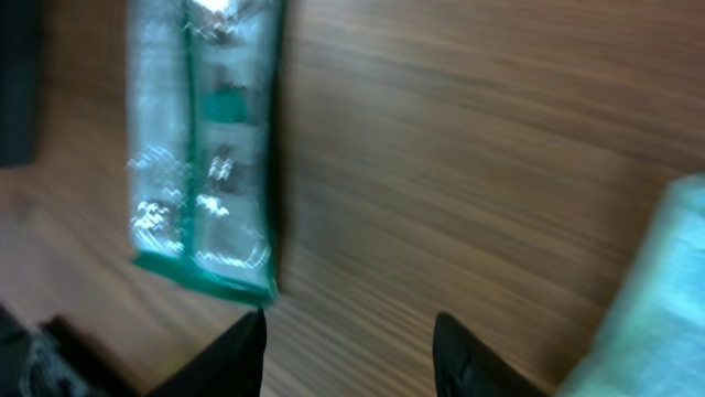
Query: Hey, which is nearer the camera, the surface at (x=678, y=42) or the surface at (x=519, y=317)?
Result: the surface at (x=678, y=42)
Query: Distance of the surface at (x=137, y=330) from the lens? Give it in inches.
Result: approximately 13.2 inches
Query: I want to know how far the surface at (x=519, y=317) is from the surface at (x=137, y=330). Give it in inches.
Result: approximately 13.2 inches
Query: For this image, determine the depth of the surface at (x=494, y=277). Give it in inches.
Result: approximately 7.1 inches
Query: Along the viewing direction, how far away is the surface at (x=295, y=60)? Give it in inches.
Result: approximately 8.5 inches
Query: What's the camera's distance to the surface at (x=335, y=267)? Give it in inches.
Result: approximately 8.8 inches
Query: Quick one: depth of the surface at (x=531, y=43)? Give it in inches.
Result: approximately 6.2 inches
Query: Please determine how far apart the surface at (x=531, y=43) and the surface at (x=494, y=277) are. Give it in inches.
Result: approximately 4.4 inches
